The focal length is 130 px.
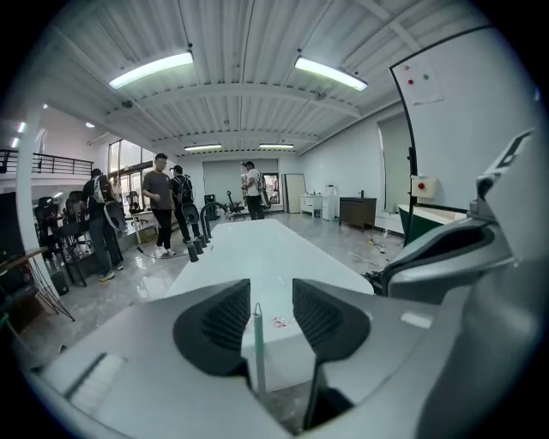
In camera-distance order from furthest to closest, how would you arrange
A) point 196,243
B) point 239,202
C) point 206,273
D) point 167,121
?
point 239,202 > point 167,121 > point 196,243 > point 206,273

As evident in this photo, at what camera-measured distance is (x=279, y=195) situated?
5077 millimetres

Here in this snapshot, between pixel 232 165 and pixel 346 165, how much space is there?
3943 millimetres

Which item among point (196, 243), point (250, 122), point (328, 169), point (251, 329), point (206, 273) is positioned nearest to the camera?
point (251, 329)

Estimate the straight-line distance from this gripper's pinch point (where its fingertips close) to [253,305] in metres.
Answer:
0.299

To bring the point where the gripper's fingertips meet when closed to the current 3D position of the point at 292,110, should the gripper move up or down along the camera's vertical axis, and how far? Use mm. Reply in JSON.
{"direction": "up", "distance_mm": 2510}

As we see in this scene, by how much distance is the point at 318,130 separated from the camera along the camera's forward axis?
10.936 feet

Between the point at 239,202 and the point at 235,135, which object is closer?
the point at 235,135

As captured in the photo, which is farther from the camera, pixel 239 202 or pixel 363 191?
pixel 239 202

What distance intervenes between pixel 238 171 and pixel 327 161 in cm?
320.1

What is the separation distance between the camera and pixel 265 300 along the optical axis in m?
0.351

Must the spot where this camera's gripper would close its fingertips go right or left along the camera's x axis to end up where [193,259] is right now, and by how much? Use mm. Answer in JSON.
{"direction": "left", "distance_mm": 402}

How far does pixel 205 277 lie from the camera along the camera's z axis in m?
0.461

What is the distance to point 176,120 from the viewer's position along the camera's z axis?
206.0 centimetres

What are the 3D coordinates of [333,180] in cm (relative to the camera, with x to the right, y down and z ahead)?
(188.3, -123.8, 371.1)

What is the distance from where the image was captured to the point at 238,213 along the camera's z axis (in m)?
4.791

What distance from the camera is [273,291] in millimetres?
393

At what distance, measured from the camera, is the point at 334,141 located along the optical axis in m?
3.325

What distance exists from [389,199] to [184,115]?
4795 mm

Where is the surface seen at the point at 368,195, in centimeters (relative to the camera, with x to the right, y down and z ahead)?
(231.9, -59.1, 269.4)

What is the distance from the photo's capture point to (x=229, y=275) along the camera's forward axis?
479 mm

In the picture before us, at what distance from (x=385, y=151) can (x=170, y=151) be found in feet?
19.997

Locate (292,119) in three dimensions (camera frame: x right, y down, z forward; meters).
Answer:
(0.492, -2.538, 2.761)

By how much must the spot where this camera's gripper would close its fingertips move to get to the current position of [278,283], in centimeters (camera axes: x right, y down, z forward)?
(1.3, 17.1, 32.2)

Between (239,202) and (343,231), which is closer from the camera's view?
(343,231)

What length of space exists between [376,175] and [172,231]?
17.801 feet

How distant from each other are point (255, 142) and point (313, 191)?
2707 mm
